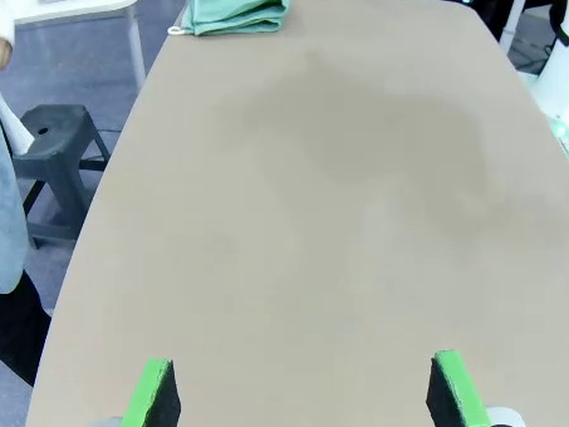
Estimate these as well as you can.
Input: Tell me how far into the scene the surface at x=37, y=191 sits, measured from the camera. [centimeters]
Output: 148.9
Input: Quick one: the surface at x=491, y=156 nearer the lens than the surface at x=102, y=245? Reply YES or NO.
Output: NO
Input: please estimate depth for the stool
[centimeters]
Output: 126.4
